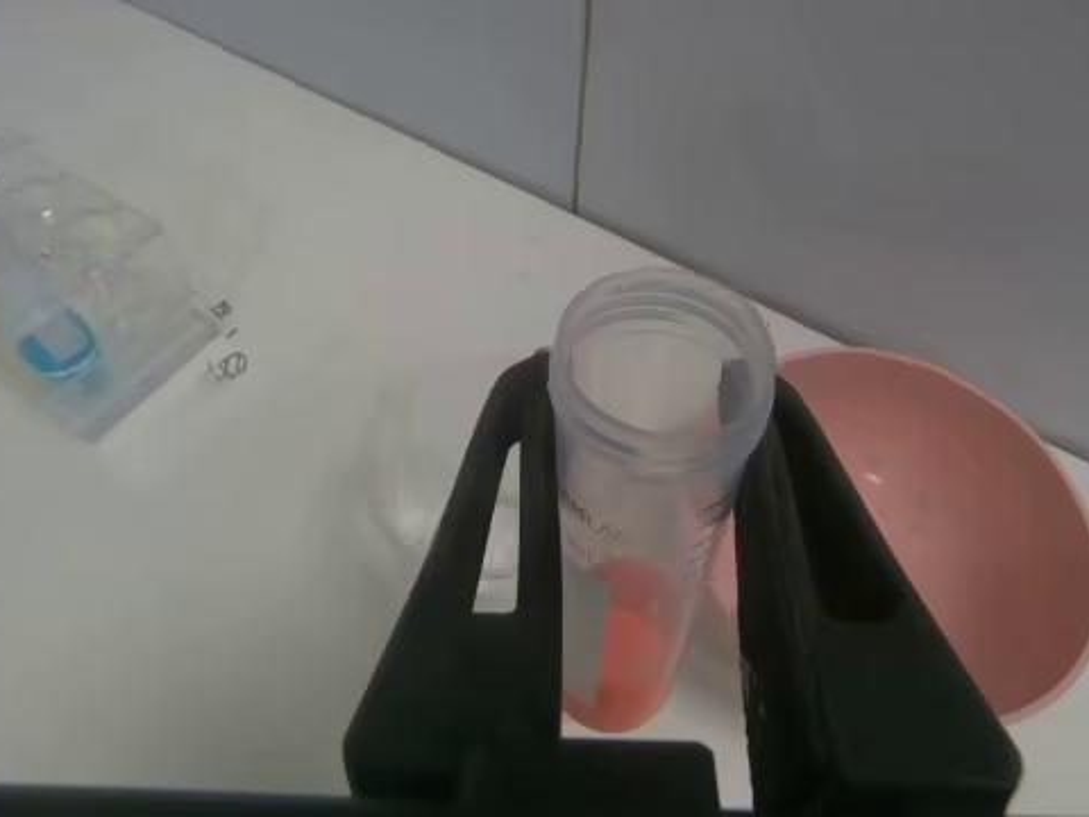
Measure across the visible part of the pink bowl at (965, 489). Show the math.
Real size ≈ 13.3 cm
Edge pixels: (880, 353), (1076, 672)
Size in the image = √((1076 − 880)² + (672 − 353)²) = 374 px
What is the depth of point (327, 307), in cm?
39.2
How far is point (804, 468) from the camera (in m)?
0.100
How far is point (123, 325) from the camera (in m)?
0.348
